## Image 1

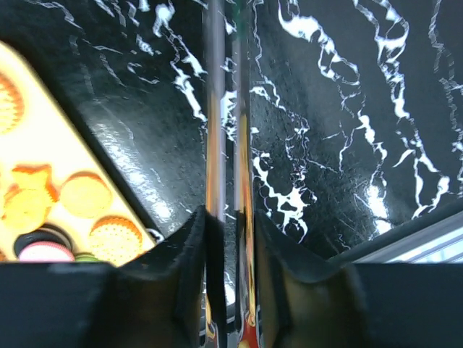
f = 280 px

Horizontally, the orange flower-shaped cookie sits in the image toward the left.
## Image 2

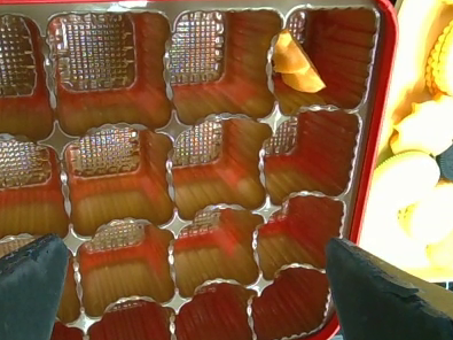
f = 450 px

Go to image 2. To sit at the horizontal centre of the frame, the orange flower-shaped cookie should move left.
